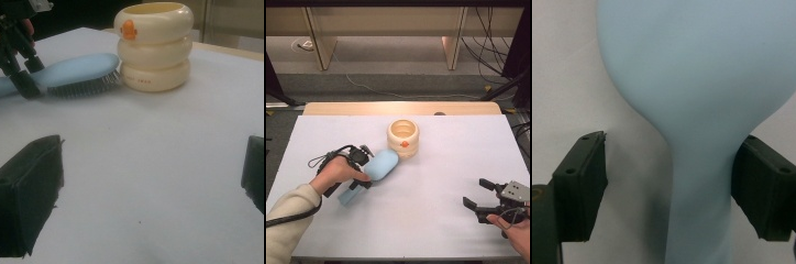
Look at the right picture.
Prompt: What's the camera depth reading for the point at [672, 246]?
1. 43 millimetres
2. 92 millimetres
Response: 2

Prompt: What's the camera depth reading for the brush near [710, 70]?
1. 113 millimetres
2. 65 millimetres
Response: 2

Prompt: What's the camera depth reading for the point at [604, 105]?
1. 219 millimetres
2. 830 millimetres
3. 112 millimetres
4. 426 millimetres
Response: 3

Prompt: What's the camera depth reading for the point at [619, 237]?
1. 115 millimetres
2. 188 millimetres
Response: 1

